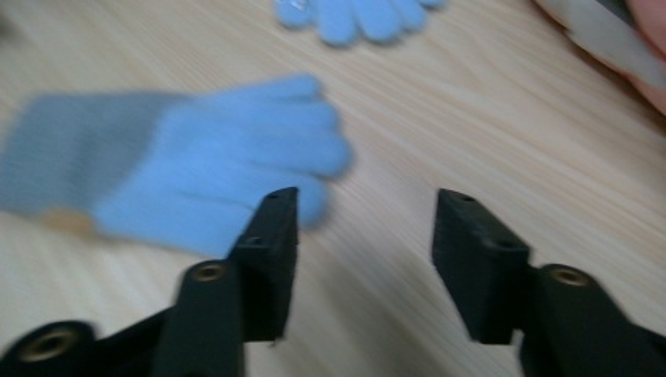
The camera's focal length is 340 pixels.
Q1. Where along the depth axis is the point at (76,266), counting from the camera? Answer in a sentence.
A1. The point at (76,266) is at a depth of 12.9 centimetres.

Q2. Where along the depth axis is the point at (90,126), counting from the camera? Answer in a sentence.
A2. The point at (90,126) is at a depth of 14.0 centimetres.

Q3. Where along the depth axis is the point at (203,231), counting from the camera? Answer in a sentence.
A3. The point at (203,231) is at a depth of 12.5 centimetres.

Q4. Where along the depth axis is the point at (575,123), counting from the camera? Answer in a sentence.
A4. The point at (575,123) is at a depth of 14.8 centimetres.

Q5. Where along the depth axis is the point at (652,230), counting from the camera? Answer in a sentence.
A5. The point at (652,230) is at a depth of 12.5 centimetres.

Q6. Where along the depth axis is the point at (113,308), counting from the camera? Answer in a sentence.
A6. The point at (113,308) is at a depth of 12.1 centimetres.

